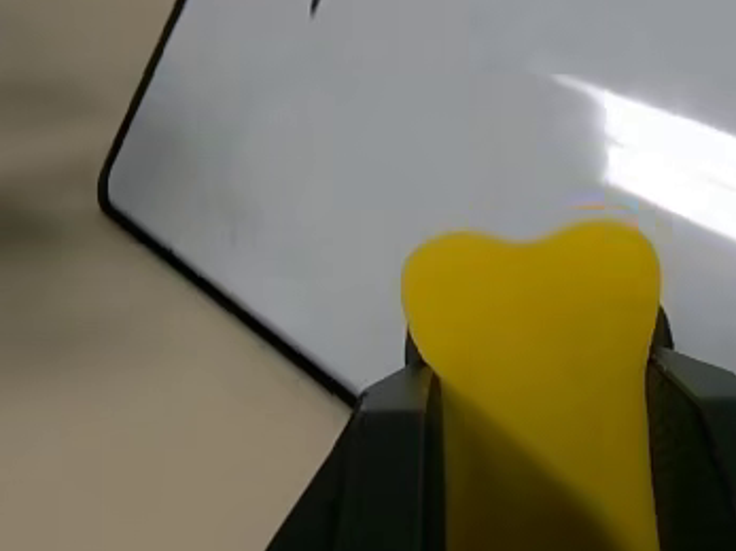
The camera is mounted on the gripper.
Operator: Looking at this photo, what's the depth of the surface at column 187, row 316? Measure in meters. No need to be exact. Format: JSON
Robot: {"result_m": 0.22}
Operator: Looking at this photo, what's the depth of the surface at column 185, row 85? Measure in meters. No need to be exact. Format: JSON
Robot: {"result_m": 0.24}
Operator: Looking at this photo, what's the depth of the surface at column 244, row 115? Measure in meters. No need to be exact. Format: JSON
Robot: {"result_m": 0.22}
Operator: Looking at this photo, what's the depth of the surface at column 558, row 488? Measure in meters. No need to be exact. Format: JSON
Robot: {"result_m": 0.09}
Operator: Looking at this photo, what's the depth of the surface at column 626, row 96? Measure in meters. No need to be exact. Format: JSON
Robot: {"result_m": 0.15}
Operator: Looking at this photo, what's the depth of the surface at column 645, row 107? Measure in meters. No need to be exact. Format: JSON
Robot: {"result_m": 0.15}
